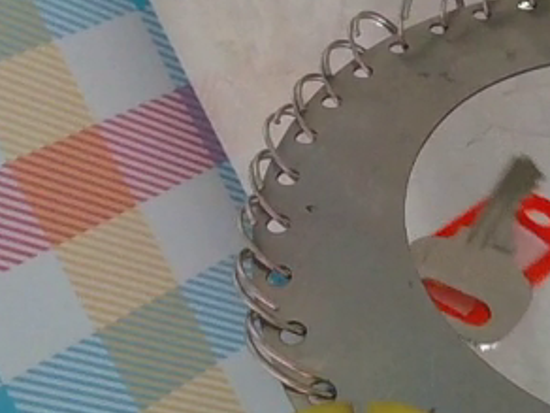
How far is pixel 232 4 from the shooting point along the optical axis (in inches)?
20.18

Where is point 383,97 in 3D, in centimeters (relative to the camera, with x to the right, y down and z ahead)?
(2.2, -2.2, 14.6)

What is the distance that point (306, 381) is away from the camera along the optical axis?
0.11 meters

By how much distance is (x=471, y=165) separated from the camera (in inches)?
14.22

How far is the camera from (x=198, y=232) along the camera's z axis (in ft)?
2.46

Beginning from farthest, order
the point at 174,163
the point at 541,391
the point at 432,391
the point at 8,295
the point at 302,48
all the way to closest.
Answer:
the point at 174,163
the point at 8,295
the point at 302,48
the point at 541,391
the point at 432,391

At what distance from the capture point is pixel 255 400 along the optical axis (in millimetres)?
760

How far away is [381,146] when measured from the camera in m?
0.14

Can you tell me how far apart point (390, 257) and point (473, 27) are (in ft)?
0.19

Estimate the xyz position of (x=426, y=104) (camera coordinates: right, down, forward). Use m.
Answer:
(0.030, -0.020, 0.145)

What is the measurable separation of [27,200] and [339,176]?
0.61 meters

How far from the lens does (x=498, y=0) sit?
0.15 meters

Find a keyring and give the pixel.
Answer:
(347,181)

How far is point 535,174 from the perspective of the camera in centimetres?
32.4

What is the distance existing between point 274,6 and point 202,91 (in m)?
0.19

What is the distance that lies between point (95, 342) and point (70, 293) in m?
0.05

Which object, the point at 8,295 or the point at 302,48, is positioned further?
the point at 8,295

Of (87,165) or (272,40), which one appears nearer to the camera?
(272,40)

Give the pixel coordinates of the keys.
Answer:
(488,255)
